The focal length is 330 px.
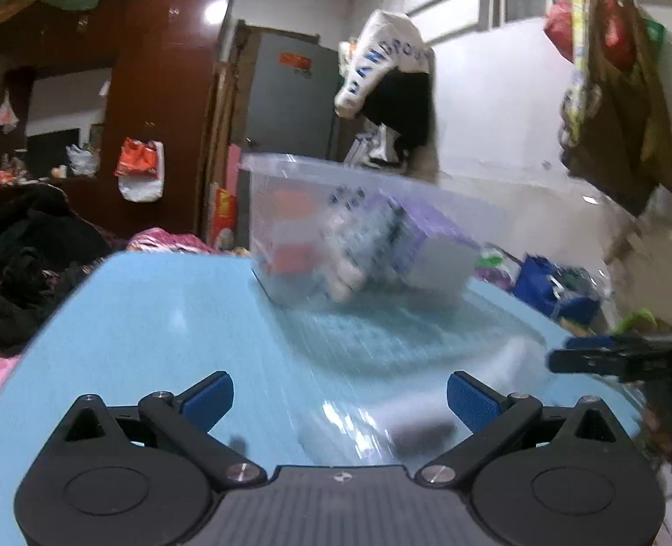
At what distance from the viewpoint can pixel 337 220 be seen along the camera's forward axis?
0.271 meters

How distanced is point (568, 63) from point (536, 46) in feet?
0.561

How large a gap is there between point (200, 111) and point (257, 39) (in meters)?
0.920

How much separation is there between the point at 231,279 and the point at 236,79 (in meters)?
2.806

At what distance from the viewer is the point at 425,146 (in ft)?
4.850

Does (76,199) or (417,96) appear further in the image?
(76,199)

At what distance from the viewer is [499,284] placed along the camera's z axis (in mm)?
968

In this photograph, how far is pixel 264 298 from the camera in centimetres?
31.1

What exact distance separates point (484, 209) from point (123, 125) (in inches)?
98.59

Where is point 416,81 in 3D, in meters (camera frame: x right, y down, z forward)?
(0.382, -0.931, 1.377)

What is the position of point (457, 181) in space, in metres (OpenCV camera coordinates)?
(0.498, -0.383, 1.276)

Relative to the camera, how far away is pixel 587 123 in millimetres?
478

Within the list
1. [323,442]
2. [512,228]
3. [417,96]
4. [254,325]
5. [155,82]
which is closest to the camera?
[323,442]

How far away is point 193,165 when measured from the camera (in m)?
2.160

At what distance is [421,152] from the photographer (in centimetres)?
151.2

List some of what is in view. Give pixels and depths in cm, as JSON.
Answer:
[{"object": "desk", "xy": [162, 304], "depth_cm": 26.2}, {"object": "basket", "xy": [339, 233], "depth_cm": 27.9}]

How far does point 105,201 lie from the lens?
1.988m

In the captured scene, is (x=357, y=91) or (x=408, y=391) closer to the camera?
(x=408, y=391)
